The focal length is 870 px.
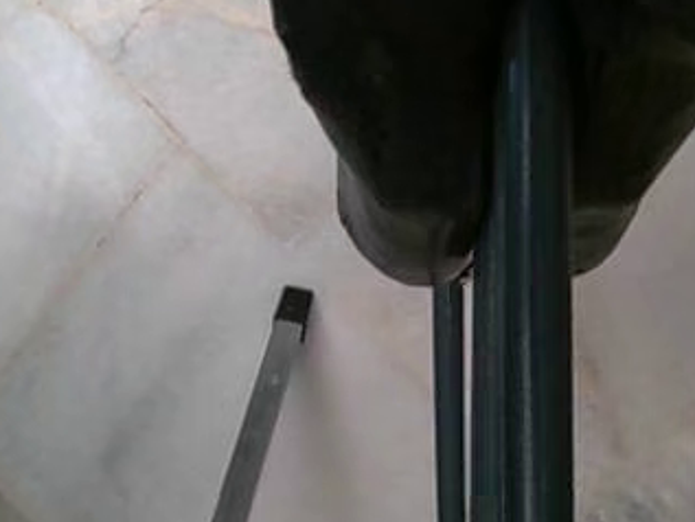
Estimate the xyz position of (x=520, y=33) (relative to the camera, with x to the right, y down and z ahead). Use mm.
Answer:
(12, -16, 61)

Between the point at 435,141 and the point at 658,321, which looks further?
the point at 658,321

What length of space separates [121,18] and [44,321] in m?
0.220

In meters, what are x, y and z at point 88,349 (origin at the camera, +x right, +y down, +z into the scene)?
(-0.184, 0.065, 0.663)

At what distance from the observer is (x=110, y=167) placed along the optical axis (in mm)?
653

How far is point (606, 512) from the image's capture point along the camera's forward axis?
0.626 metres

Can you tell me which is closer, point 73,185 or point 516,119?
point 516,119

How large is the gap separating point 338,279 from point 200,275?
0.099 meters

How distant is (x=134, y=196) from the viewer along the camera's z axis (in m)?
0.652

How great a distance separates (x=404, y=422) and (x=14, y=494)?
11.64 inches

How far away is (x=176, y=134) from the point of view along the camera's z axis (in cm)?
64.6

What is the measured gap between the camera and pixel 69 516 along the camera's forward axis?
673 mm

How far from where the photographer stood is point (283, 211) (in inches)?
25.18

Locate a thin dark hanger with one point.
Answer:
(516, 516)

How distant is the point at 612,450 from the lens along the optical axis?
62.3 cm

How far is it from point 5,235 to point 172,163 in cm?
13.1

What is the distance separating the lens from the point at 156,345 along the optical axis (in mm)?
657
